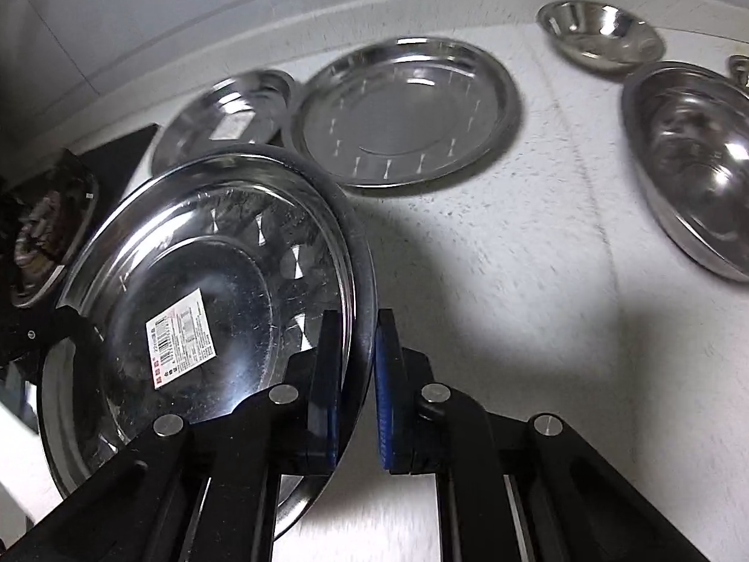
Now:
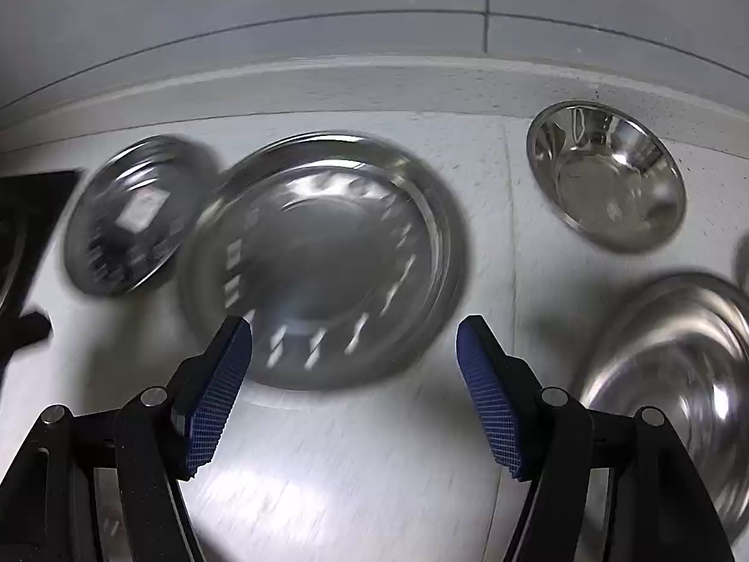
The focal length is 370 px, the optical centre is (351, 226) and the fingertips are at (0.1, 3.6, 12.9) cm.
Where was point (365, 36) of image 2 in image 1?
out of view
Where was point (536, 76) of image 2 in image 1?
out of view
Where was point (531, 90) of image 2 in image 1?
out of view
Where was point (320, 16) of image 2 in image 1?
out of view
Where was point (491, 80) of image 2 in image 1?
out of view
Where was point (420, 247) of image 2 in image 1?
[482, 93]
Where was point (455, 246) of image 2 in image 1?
[509, 85]
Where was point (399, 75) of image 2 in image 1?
out of view
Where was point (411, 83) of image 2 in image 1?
[443, 6]
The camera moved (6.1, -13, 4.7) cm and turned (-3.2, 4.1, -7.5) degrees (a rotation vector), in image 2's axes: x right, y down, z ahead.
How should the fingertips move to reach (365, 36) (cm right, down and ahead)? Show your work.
In image 1: out of view, so can't triangulate
Depth by eye ≈ 28.6 cm
Right of the camera ≈ 1.2 cm
Down from the camera ≈ -16.2 cm
Offset = (right, down, depth) - fingertips = (1.2, -16.2, 28.6) - (0.1, 3.6, 12.9) = (1.1, -19.8, 15.7) cm
Would closing now pinch that exact spot? no
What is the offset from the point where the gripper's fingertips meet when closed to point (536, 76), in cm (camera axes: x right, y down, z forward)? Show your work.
In image 1: out of view, so can't triangulate
Depth by eye ≈ 26.2 cm
Right of the camera ≈ 15.4 cm
Down from the camera ≈ -12.5 cm
Offset = (right, down, depth) - fingertips = (15.4, -12.5, 26.2) - (0.1, 3.6, 12.9) = (15.3, -16.1, 13.3) cm
Would closing now pinch that exact spot? no
